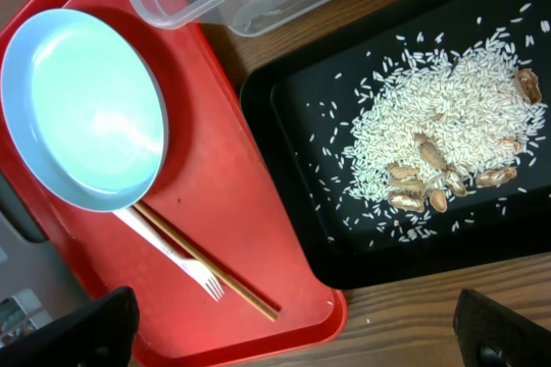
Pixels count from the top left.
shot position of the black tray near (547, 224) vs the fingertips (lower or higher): higher
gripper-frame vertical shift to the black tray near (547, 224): down by 0.06 m
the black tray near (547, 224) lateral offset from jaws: right by 0.19 m
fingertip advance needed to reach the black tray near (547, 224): 0.14 m
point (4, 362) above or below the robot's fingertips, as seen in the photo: below
